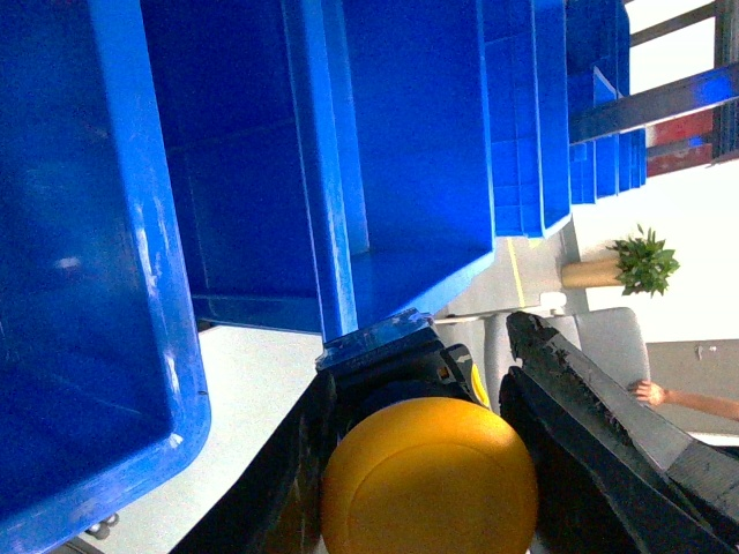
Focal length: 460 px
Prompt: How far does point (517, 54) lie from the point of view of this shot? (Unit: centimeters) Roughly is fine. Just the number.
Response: 60

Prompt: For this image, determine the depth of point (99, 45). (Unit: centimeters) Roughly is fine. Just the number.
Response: 15

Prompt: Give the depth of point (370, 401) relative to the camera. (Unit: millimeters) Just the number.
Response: 91

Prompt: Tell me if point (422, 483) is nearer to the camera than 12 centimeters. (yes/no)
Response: yes

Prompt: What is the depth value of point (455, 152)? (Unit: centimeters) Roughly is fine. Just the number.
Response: 52

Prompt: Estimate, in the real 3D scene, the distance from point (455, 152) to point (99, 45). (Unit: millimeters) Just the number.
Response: 415

